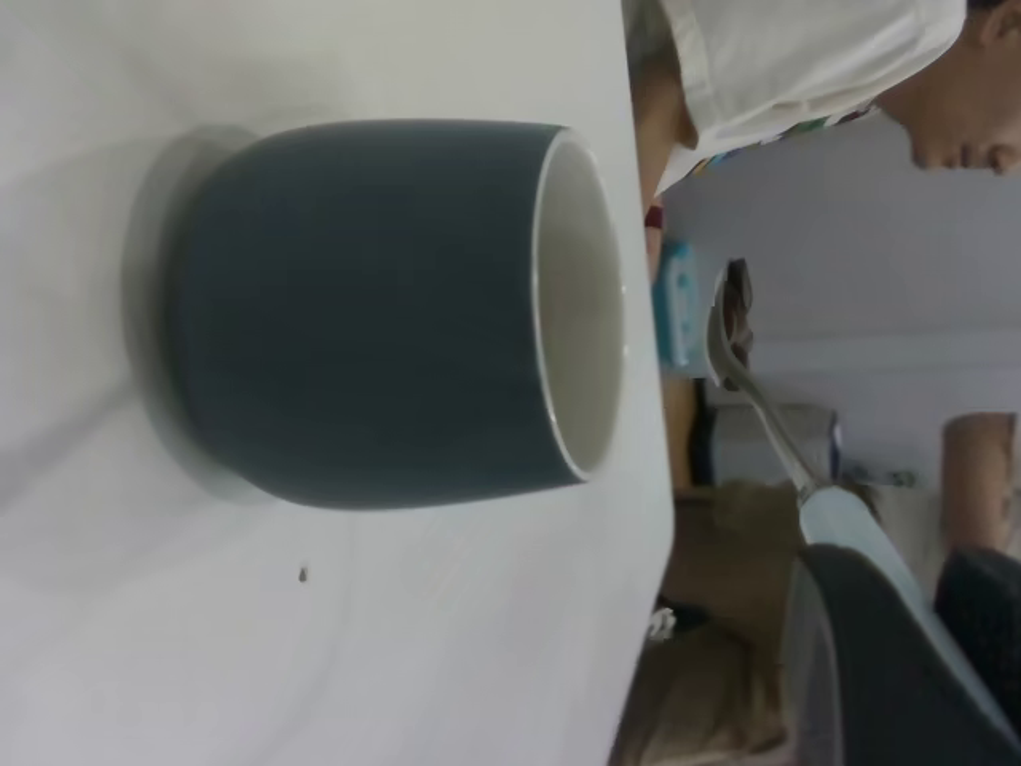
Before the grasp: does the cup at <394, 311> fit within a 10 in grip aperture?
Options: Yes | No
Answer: Yes
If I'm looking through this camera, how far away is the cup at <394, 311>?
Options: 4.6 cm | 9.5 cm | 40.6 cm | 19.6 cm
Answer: 19.6 cm
